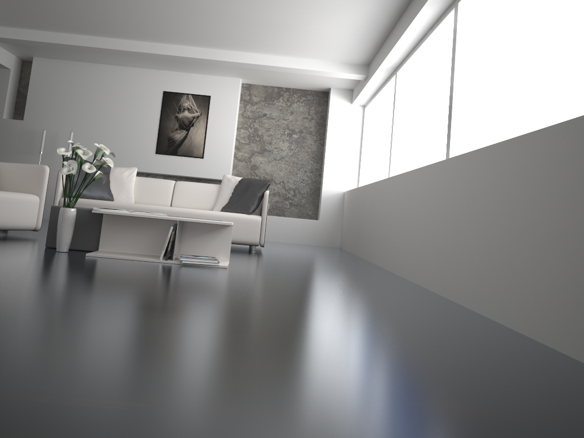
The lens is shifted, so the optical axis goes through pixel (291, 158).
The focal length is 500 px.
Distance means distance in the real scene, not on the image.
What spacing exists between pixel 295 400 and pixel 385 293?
6.44ft

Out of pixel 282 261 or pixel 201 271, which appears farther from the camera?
pixel 282 261

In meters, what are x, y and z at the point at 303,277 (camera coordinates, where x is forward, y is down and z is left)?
(3.41, 0.81, -0.08)

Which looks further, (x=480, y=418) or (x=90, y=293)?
(x=90, y=293)

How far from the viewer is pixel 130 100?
310 inches

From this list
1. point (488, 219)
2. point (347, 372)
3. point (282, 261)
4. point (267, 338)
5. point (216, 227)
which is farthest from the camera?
point (282, 261)

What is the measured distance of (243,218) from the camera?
5.37 metres

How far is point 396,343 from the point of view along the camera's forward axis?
1.73 metres

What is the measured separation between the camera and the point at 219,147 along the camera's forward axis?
25.7ft

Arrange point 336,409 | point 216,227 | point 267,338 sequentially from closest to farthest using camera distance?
1. point 336,409
2. point 267,338
3. point 216,227

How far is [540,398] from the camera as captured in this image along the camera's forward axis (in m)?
1.28

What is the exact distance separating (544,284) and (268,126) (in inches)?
253

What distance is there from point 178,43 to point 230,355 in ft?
18.6

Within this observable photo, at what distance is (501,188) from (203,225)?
2.20 metres

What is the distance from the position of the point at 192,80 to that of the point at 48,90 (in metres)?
2.24

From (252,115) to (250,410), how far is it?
7304mm

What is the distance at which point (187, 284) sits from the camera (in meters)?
2.60

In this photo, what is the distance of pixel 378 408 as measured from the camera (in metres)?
1.11

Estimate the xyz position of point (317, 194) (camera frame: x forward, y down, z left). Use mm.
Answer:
(8103, 572, -410)

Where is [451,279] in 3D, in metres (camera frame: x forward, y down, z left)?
(2.99, 0.72, -0.95)

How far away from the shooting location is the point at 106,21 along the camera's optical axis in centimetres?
599

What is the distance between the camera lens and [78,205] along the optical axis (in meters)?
5.24

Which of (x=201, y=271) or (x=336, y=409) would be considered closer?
(x=336, y=409)
